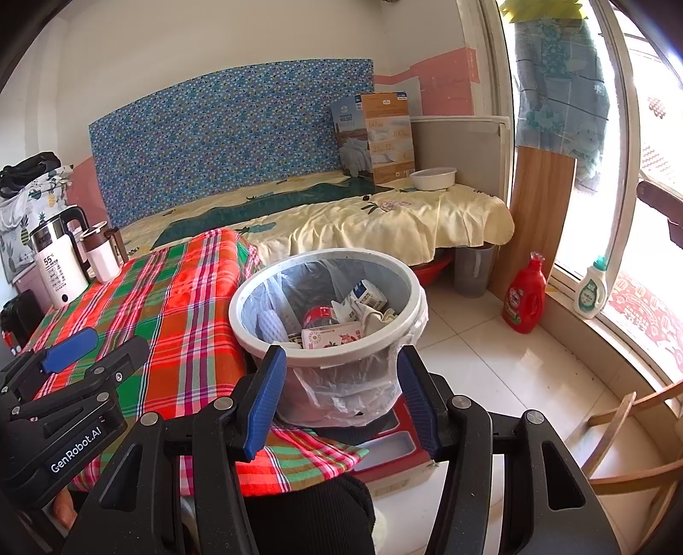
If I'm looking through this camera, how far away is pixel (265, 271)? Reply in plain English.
From where the picture was taken, pixel (265, 271) is about 39.1cm away.
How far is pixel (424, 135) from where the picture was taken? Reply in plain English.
Pixel (424, 135) appears at a camera distance of 123.4cm.
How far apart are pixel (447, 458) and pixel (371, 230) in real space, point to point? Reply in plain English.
The 3D distance between pixel (447, 458) and pixel (371, 230) comes to 75.0cm.
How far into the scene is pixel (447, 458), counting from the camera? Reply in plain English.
From the viewpoint of this photo, pixel (447, 458) is 6.3cm away.
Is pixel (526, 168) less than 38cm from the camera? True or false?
false
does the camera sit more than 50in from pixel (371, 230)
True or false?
false
